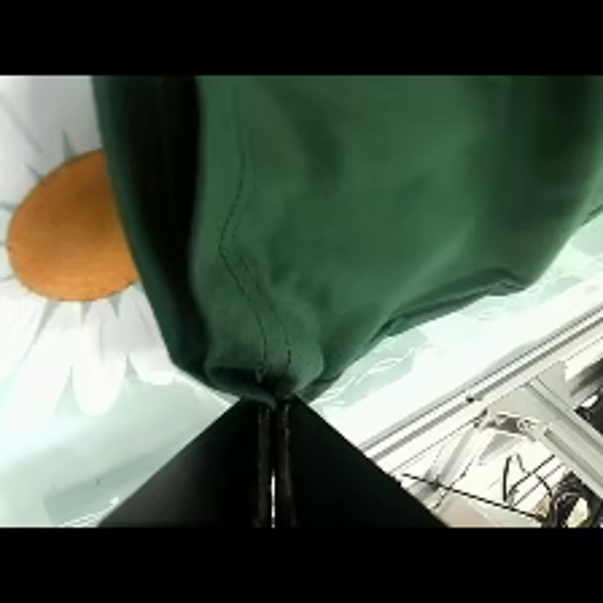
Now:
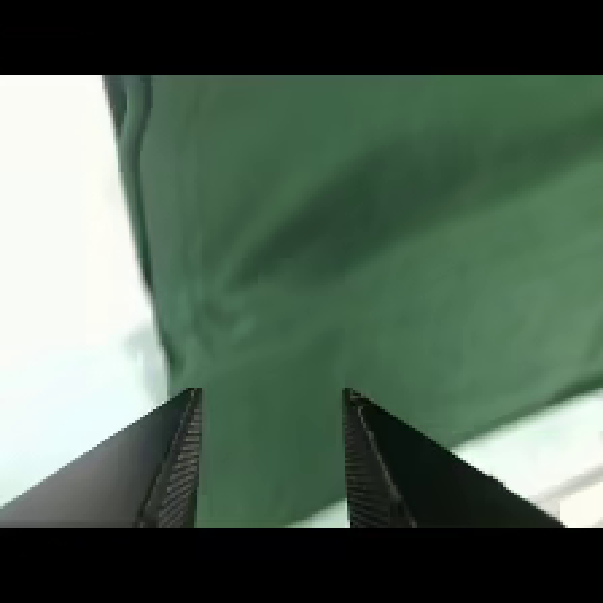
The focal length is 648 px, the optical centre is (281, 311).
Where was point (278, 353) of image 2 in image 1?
out of view
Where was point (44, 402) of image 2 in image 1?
out of view
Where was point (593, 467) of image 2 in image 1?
[588, 308]
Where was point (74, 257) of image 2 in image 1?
out of view
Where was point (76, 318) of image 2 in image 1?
out of view
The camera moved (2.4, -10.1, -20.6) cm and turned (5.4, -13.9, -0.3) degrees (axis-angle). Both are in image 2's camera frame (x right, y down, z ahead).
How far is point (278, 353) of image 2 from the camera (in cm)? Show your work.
In image 1: out of view, so can't triangulate
Depth by eye ≈ 30.1 cm
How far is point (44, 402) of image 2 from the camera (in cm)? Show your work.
In image 1: out of view, so can't triangulate
Depth by eye ≈ 25.7 cm
